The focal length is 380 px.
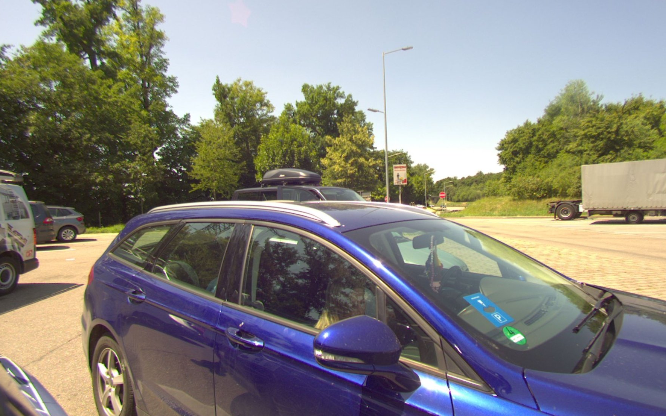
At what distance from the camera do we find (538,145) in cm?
4474

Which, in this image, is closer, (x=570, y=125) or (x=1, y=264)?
(x=1, y=264)

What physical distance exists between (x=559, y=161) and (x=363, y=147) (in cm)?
2511

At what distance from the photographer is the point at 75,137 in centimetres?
2422

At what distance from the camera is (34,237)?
7103mm

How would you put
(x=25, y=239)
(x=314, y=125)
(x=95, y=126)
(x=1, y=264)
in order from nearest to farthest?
(x=1, y=264)
(x=25, y=239)
(x=95, y=126)
(x=314, y=125)

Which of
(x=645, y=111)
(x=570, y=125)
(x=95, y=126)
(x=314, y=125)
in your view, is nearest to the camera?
(x=95, y=126)

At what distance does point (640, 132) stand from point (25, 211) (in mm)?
45971

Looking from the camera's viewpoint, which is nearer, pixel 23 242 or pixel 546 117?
pixel 23 242

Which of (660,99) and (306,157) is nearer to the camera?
(306,157)

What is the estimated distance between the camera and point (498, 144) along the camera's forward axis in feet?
163

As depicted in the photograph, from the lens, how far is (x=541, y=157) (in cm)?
4465

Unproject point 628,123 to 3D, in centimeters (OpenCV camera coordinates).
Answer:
(2855, -796, 3640)

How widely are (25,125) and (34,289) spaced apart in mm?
21272

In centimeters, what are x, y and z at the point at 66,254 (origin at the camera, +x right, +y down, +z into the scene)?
(-871, 146, 1223)

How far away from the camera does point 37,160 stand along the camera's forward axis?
930 inches

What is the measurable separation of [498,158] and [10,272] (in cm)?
5331

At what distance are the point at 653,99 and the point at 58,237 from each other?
5658 centimetres

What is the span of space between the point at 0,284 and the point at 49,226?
27.1ft

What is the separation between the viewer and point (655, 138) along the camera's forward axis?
110ft

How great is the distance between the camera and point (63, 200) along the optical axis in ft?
90.8

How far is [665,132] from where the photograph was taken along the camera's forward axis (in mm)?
36629

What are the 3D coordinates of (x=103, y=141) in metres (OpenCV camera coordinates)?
(-15.52, -4.39, 25.13)
